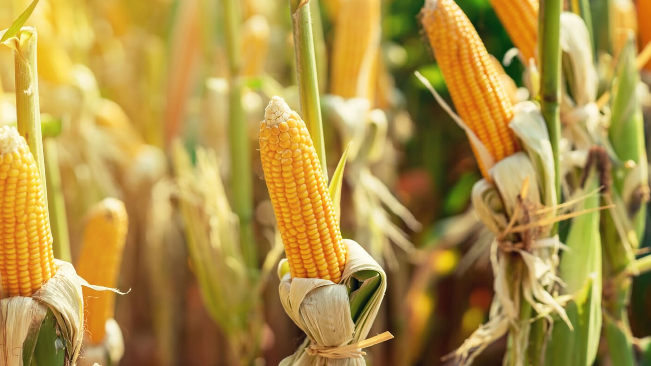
Of the two, the papery beige husk at <330, 310> and the green leaf at <582, 288>, which one is farther back? Format: JSON
Answer: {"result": "green leaf"}
Could a parallel gripper set to 10 centimeters close around the papery beige husk at <330, 310>? Format: JSON
Answer: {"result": true}
whats closer to the camera the yellow corn cob at <300, 195> or the green husk leaf at <629, 131>
Format: JSON
Answer: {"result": "yellow corn cob"}
